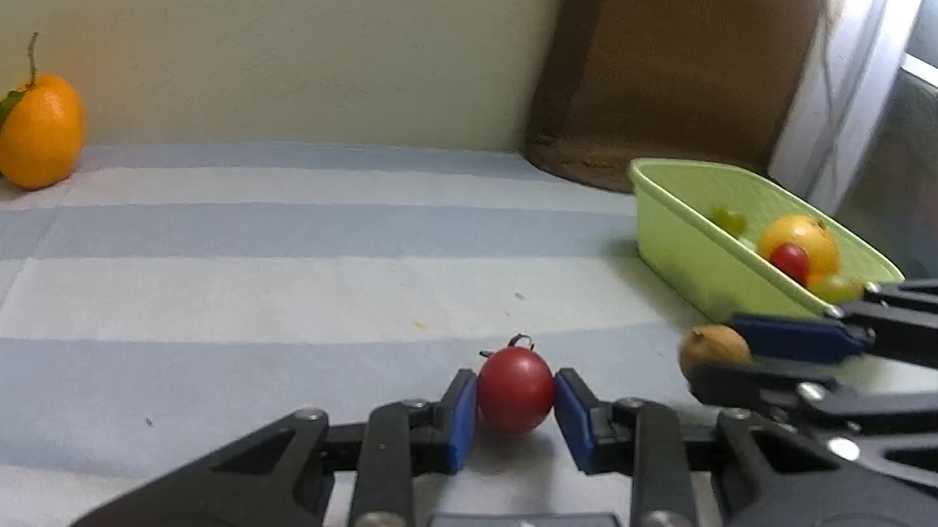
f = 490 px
The photo shows the blue-and-white striped cloth @ (177, 298), relative to the red cherry tomato @ (516, 383), on the left.
Measured against the blue-and-white striped cloth @ (177, 298), the small red fruit @ (790, 259) falls to the right in the image.
Distance to the camera of the green basket @ (714, 271), compared with the red cherry tomato @ (516, 383): farther.
